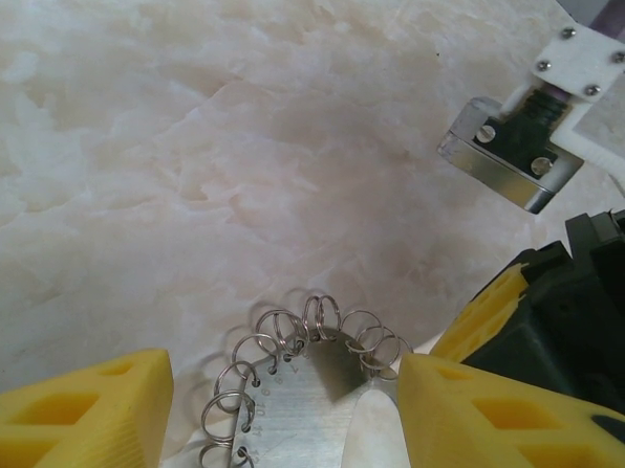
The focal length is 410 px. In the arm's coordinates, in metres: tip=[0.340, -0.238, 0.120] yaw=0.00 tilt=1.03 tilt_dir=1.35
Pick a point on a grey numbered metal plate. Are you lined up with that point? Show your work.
Grey numbered metal plate: at (304, 403)
Spot straight below the gripper: (203, 415)
Offset right in the image ≈ 0.047 m
Offset up in the image ≈ 0.007 m
Image right, in the arm's axes = (cos(yaw), sin(yaw)) = (cos(0.00), sin(0.00)) = (1.000, 0.000)
Image up, in the arm's axes = (-sin(yaw), cos(yaw)) = (0.000, 1.000)
Move = offset right · image right + offset up · image up = 0.047 · (1.000, 0.000) + 0.007 · (0.000, 1.000) = (0.047, 0.007) m
Target = tip + move = (0.340, -0.238) + (0.047, 0.007) = (0.387, -0.231) m
Distance to move = √(0.047² + 0.007²) = 0.048 m
Lined up (within 0.02 m)? 0.048 ≥ 0.02, so no
